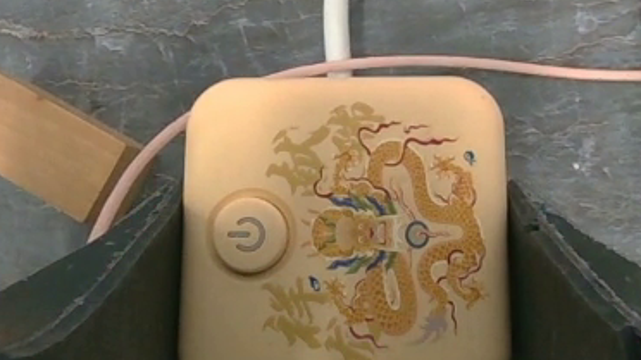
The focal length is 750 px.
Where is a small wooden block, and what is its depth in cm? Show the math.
Position in the image: (18, 130)
Edges: (18, 185), (63, 104)
Size in the image = sqrt((63 - 18)**2 + (185 - 104)**2) = 93 px
Actual size ~ 2.6 cm
Depth = focal length * actual size / size in the image = 750 * 2.6 / 93 = 21.0 cm
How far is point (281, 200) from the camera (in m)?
0.127
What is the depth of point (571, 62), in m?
0.217
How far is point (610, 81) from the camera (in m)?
0.215
